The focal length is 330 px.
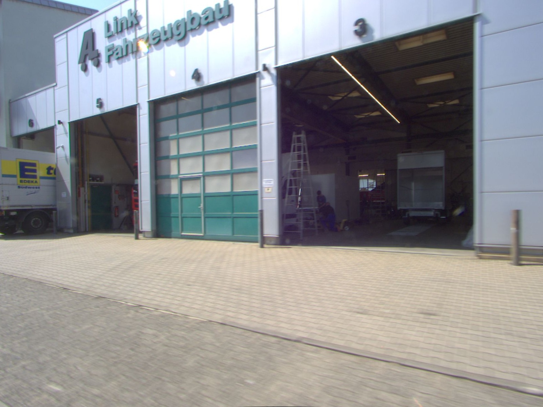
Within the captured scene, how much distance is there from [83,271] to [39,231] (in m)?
10.5

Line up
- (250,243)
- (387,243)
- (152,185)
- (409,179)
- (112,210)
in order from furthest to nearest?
(409,179), (112,210), (152,185), (250,243), (387,243)

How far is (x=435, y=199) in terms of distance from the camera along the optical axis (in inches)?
750

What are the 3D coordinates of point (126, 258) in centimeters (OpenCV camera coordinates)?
(-353, 129, 812)

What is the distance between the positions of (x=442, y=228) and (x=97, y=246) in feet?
43.9

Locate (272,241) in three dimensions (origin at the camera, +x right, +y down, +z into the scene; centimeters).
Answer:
(4, 103, 943)

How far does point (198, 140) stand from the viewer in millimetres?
11173

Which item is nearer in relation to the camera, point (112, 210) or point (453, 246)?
point (453, 246)

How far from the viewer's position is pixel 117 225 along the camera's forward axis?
17.6 meters

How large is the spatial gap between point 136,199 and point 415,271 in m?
12.6

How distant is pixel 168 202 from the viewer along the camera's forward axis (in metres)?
11.9

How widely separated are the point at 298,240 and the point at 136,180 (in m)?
8.91

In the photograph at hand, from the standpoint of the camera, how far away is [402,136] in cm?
2814

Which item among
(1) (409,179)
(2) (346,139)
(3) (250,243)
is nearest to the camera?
(3) (250,243)

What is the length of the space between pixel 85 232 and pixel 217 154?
27.0ft

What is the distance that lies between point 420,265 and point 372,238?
14.4 ft

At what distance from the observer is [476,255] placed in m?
7.06

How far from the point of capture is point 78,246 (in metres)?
10.6

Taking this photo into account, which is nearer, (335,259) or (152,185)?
(335,259)

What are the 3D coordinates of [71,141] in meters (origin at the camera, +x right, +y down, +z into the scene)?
(-8.83, -2.62, 14.90)

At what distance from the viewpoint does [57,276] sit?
21.3 feet

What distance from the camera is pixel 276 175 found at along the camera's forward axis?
9.20m

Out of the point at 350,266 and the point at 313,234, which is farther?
the point at 313,234
